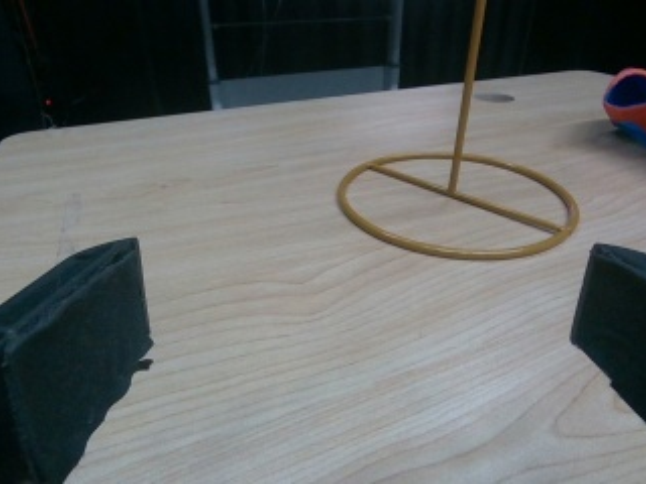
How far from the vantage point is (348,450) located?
14.8 cm

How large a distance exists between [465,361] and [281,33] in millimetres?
1937

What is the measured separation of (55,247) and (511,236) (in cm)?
27.6

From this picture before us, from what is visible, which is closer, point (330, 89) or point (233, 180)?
point (233, 180)

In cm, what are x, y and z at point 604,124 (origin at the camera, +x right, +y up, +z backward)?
(29.3, 12.3, -45.6)

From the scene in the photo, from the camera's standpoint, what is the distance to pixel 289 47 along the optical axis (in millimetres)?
1900

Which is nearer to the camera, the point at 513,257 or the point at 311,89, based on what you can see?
the point at 513,257

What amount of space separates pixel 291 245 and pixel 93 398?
0.635 ft

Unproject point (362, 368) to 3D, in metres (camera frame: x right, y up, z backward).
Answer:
(0.016, -0.052, -0.180)

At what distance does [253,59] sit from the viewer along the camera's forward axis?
1855mm

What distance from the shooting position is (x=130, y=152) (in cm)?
40.7

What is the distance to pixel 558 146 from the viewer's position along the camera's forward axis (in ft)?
1.319

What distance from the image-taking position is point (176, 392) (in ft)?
0.558

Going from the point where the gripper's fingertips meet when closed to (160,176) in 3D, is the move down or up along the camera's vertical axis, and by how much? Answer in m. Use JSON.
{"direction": "up", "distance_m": 0.061}

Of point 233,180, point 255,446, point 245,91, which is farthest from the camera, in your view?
point 245,91

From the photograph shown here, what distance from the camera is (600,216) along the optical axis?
0.936 ft

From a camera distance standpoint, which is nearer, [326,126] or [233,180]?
[233,180]

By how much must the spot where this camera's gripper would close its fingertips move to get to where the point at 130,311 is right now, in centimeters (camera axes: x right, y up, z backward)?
(-4.5, -0.5, 3.2)

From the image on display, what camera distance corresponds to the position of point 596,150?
1.282ft

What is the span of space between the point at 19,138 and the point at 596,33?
5.188 ft

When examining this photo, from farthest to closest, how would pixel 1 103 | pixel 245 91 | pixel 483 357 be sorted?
pixel 245 91, pixel 1 103, pixel 483 357

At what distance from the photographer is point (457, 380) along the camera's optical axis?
0.174 meters

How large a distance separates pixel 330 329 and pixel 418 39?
95.91 inches

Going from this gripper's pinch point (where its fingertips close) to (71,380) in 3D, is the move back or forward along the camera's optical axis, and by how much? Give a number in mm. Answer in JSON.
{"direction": "back", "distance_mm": 49}

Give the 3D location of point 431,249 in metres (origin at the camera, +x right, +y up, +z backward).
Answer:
(0.061, -0.004, -0.250)

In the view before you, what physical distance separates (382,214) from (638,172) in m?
0.223

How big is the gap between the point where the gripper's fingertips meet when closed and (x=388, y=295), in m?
0.110
